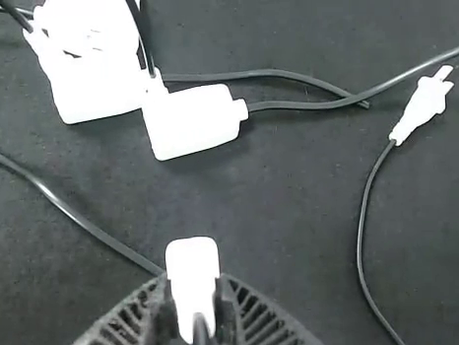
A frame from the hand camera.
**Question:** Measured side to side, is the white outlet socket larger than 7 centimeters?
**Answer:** no

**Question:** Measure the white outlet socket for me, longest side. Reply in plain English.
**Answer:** Best guess, 5.7 centimeters.

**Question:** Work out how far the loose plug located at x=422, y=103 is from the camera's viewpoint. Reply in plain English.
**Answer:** Its depth is about 25.2 centimeters.

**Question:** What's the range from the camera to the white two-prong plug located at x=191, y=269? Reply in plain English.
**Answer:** The camera is 13.1 centimeters from the white two-prong plug located at x=191, y=269.

